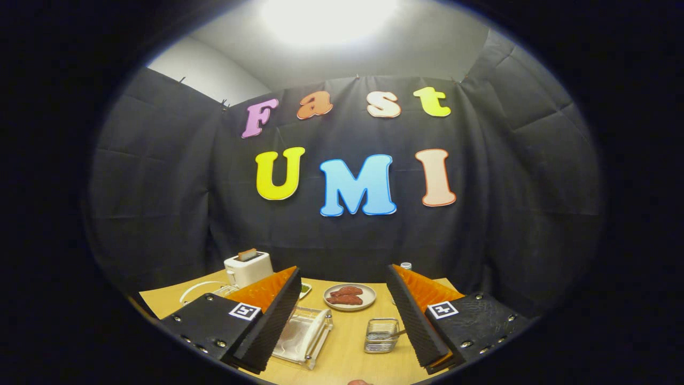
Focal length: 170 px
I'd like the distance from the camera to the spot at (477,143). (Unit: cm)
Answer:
around 65.9 cm
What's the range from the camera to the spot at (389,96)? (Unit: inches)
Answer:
around 31.8 in
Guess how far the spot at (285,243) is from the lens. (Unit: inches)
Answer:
around 31.7 in
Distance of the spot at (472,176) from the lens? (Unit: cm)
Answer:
around 68.9 cm
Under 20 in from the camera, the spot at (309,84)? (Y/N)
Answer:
N
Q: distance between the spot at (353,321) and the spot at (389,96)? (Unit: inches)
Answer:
around 46.3 in
